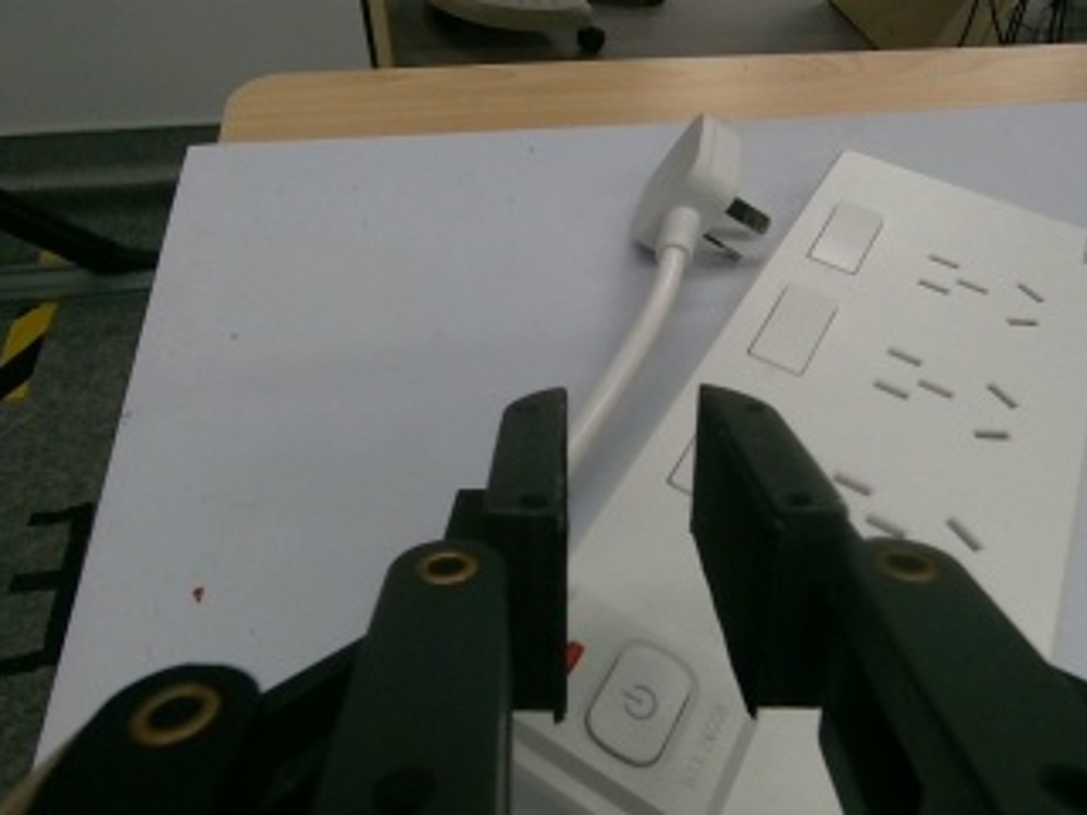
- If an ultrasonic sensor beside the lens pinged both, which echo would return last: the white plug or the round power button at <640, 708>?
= the white plug
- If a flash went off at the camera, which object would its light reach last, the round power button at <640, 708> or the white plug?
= the white plug
